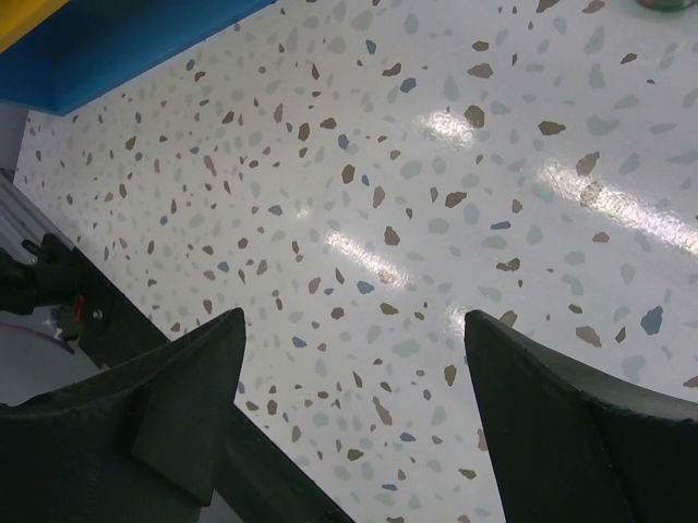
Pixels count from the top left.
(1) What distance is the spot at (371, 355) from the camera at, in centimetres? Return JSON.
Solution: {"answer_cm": 42.5}
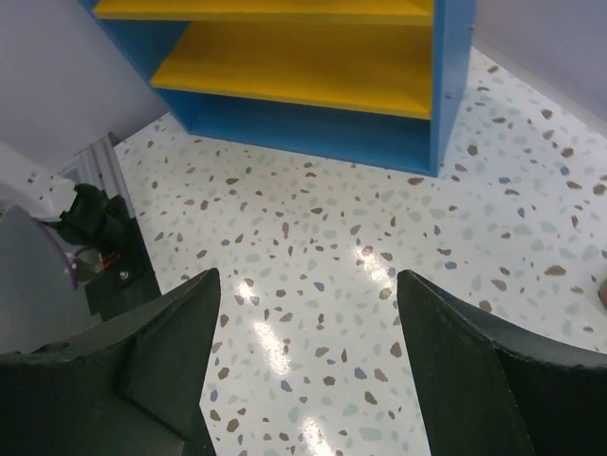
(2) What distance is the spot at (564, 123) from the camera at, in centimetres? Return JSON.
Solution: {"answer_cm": 56.4}
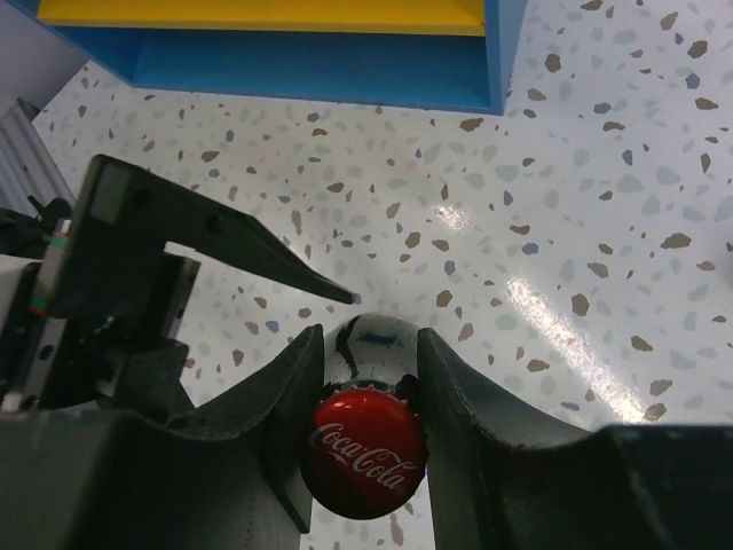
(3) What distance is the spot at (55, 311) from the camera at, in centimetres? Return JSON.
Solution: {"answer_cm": 15.8}
